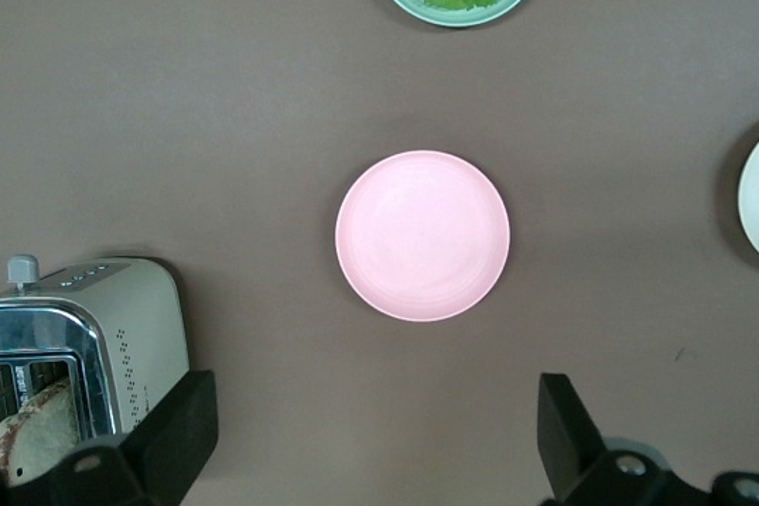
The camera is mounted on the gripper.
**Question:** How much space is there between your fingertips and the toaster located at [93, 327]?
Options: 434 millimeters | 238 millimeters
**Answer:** 434 millimeters

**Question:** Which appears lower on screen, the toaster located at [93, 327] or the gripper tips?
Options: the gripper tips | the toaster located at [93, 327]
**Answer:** the gripper tips

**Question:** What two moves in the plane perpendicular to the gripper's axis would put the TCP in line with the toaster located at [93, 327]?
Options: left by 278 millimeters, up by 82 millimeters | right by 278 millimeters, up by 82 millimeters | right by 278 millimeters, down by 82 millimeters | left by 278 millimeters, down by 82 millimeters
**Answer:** left by 278 millimeters, down by 82 millimeters

